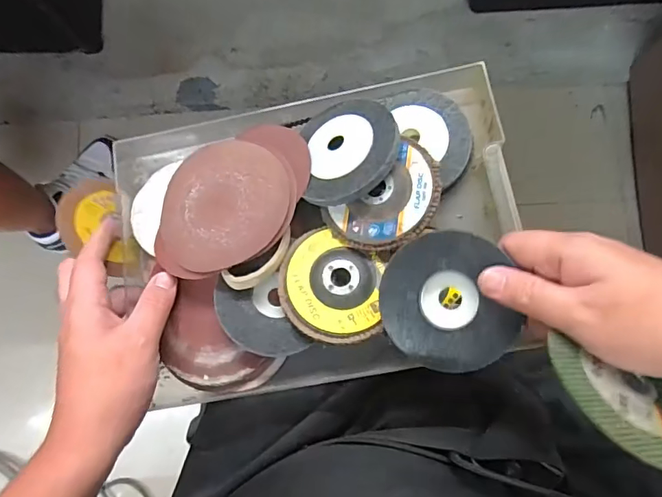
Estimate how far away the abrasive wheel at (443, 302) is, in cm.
33.1
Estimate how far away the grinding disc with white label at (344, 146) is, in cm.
38.1
